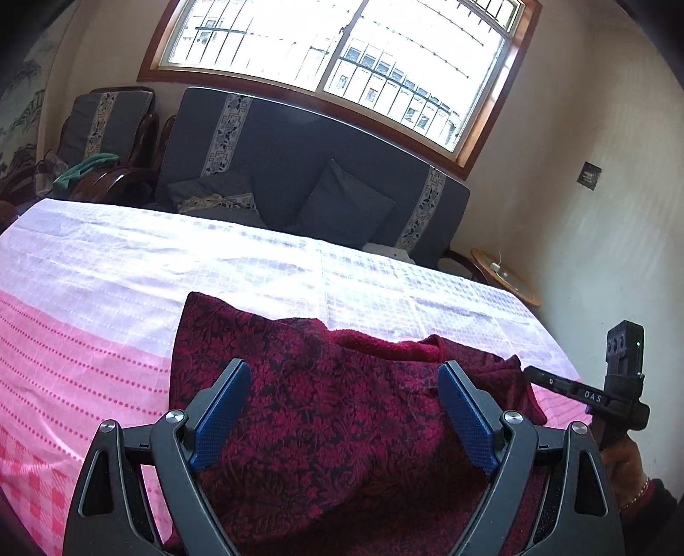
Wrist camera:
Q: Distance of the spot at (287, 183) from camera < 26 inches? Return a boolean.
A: false
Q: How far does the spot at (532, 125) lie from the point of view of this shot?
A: 49 inches
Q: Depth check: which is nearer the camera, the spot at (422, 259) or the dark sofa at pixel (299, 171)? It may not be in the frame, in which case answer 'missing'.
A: the dark sofa at pixel (299, 171)
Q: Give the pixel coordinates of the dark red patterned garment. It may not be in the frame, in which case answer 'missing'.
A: (321, 406)
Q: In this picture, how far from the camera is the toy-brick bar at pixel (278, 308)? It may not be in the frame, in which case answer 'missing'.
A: missing
